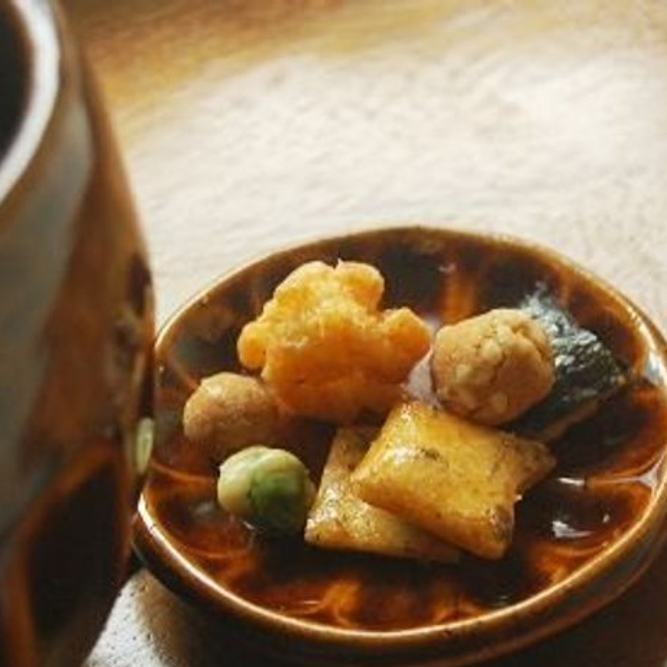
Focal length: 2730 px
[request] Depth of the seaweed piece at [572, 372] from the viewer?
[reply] Looks like 46.8 cm.
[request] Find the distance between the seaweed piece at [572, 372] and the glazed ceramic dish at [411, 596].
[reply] They're about 5.2 cm apart.
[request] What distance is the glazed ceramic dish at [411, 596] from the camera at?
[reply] The camera is 44.4 cm from the glazed ceramic dish at [411, 596].
